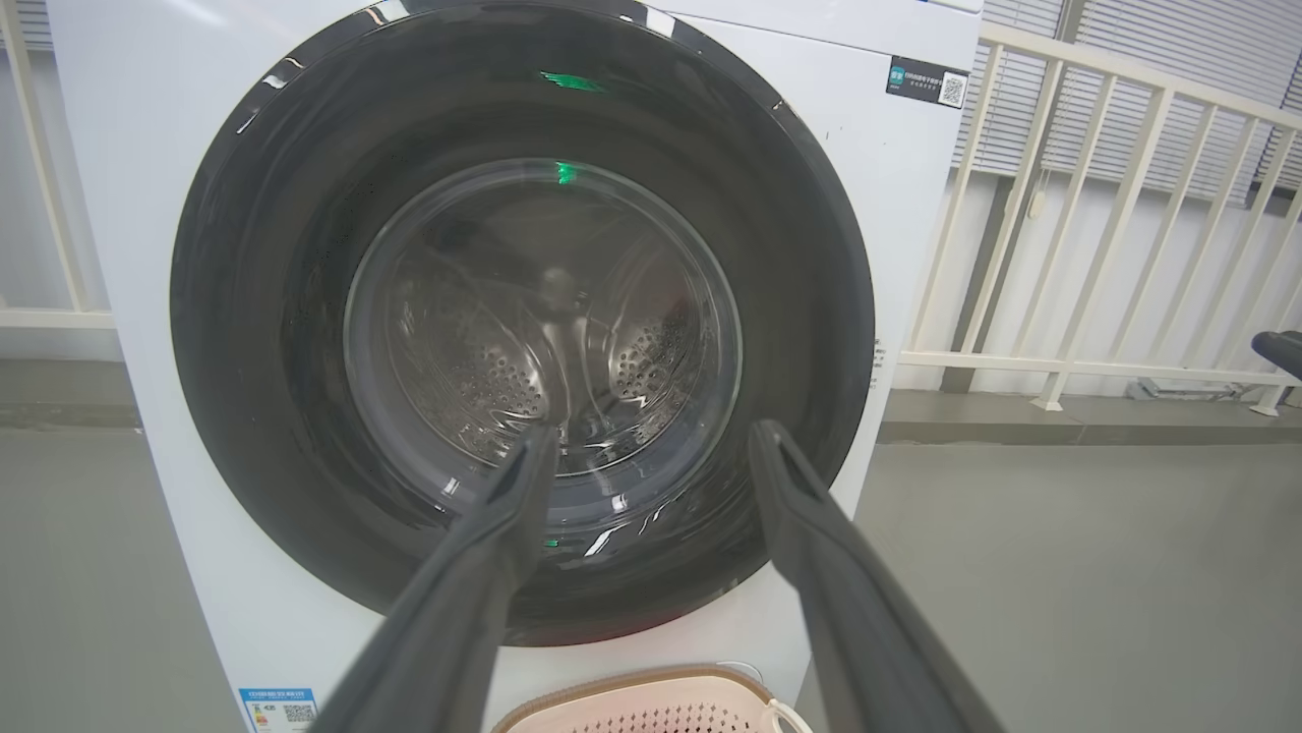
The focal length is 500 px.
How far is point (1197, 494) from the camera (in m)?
1.440
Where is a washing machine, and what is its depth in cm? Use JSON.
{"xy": [481, 217], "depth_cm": 36.5}
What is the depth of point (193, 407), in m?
0.331
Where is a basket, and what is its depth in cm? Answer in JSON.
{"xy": [703, 698], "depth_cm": 51.2}
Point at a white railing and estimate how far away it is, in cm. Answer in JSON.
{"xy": [1064, 57], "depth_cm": 114.5}
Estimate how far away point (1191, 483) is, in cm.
149.5
